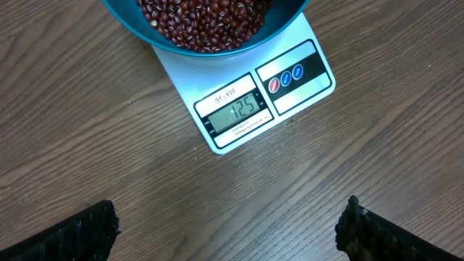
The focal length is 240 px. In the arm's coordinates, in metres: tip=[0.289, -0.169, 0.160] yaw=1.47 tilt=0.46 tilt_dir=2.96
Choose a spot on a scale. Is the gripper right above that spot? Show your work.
Scale: at (245, 90)
Going straight down, the gripper lands at: (225, 162)
Offset right in the image ≈ 0.018 m
Offset up in the image ≈ 0.077 m
Image right, in the arm's axes = (cos(yaw), sin(yaw)) = (cos(1.47), sin(1.47)) = (0.101, 0.995)
Image up, in the arm's axes = (-sin(yaw), cos(yaw)) = (-0.995, 0.101)
Move = offset right × image right + offset up × image up = 0.018 × (0.101, 0.995) + 0.077 × (-0.995, 0.101) = (-0.075, 0.026) m
New position = tip + move = (0.289, -0.169) + (-0.075, 0.026) = (0.214, -0.143) m
Distance to move = √((-0.075)² + 0.026²) = 0.079 m
Lined up (within 0.02 m)? 0.079 ≥ 0.02, so no
